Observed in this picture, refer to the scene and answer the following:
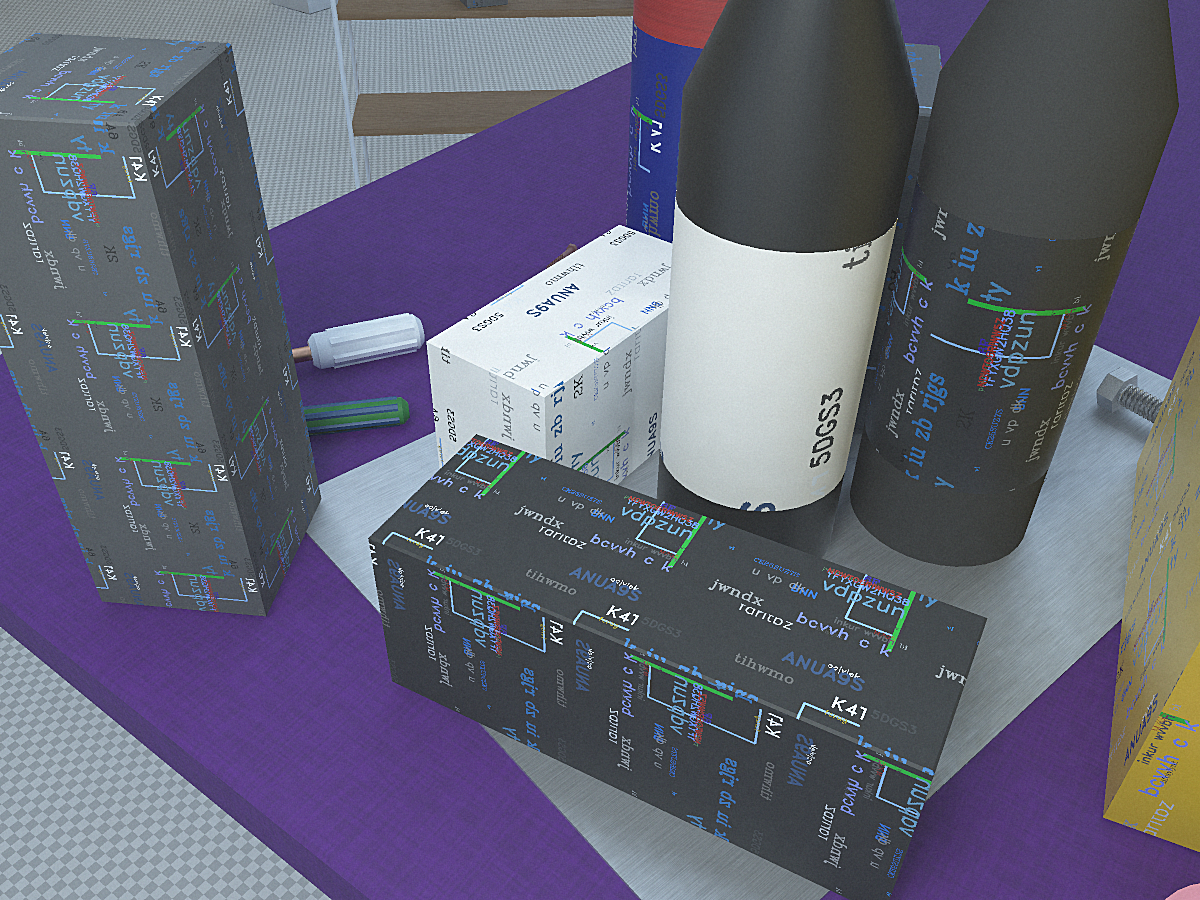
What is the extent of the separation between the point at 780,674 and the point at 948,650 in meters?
0.05

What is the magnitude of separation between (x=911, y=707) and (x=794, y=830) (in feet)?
0.19

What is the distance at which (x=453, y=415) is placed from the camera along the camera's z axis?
44.1 centimetres

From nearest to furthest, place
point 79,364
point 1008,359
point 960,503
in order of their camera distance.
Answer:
point 79,364 < point 1008,359 < point 960,503

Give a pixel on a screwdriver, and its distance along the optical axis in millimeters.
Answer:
[362,342], 542 millimeters

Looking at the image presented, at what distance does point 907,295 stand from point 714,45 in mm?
122

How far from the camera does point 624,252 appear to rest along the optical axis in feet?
1.59

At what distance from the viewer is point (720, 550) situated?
34.1 cm

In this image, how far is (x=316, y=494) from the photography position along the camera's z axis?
0.46 m

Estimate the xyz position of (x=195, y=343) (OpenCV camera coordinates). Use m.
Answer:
(-0.128, -0.034, 0.335)

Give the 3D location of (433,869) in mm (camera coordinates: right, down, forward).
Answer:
(-52, 132, 334)

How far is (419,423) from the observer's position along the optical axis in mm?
514

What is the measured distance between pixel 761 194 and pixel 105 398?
22.4 cm

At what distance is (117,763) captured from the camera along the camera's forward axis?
45.88 inches

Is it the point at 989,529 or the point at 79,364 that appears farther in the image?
the point at 989,529

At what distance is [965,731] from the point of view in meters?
0.38

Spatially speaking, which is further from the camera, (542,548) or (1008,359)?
(1008,359)

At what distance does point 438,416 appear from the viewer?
0.45 meters
